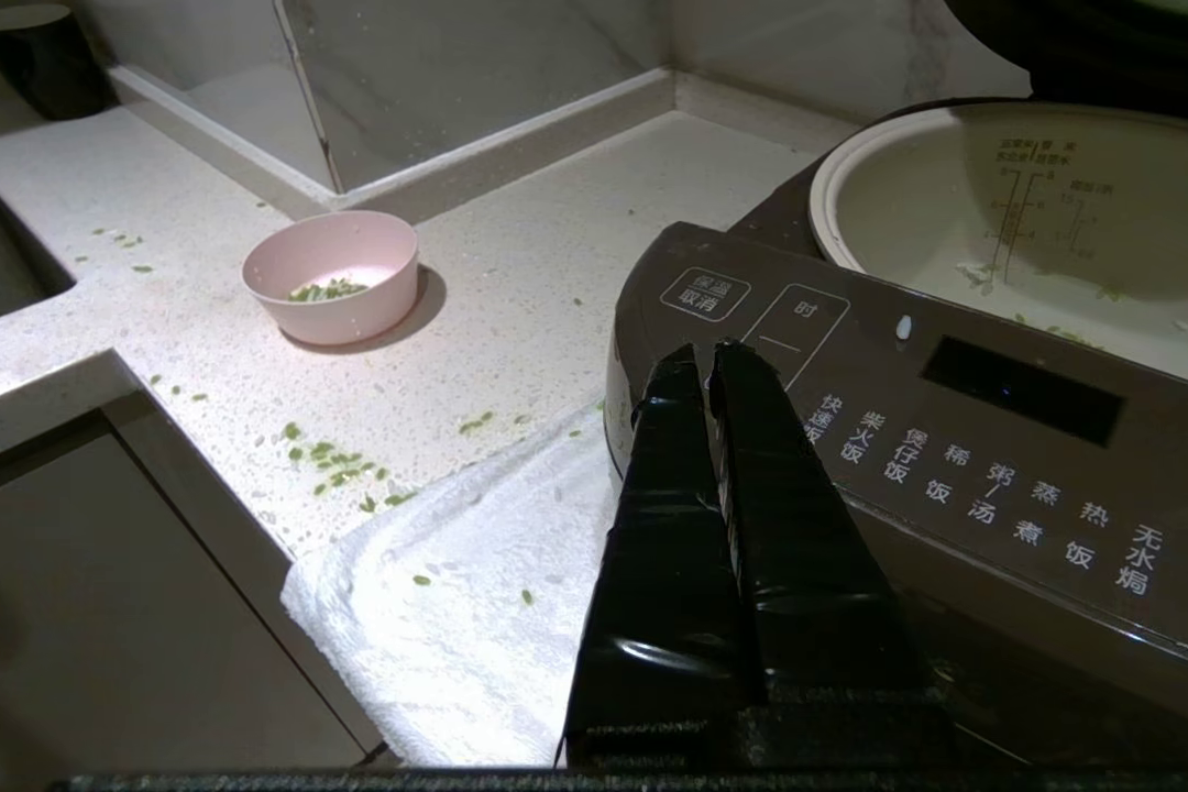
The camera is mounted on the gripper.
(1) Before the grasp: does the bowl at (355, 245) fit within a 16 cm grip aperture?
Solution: Yes.
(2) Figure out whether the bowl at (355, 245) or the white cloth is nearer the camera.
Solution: white cloth
